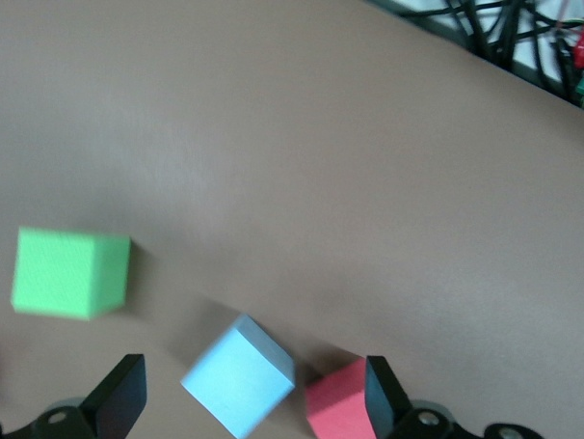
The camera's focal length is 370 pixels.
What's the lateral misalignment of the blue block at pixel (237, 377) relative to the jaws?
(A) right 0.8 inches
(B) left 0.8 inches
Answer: (B) left 0.8 inches
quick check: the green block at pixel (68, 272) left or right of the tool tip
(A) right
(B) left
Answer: (B) left
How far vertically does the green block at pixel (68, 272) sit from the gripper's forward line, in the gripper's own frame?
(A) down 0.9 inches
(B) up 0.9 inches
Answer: (B) up 0.9 inches
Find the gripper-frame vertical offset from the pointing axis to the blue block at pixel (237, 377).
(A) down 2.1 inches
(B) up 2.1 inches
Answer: (A) down 2.1 inches
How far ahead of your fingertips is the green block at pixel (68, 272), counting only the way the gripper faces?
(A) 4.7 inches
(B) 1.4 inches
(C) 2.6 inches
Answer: (A) 4.7 inches
